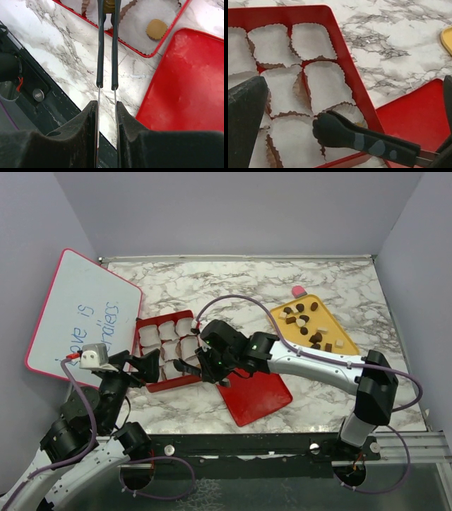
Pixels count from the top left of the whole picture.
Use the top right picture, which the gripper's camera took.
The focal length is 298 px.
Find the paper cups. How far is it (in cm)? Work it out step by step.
Location: (270, 45)
Endpoints: (253, 54), (290, 42)
Apparent span = √((290 − 253)² + (54 − 42)²) = 39 px
True span ≈ 5.8 cm
Depth = focal length × true span ÷ apparent span = 298 × 5.8 ÷ 39 = 44.3 cm
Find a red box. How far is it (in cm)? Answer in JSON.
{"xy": [267, 15], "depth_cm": 46.4}
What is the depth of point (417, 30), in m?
0.652
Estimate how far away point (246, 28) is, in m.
0.465
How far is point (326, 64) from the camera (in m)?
0.482
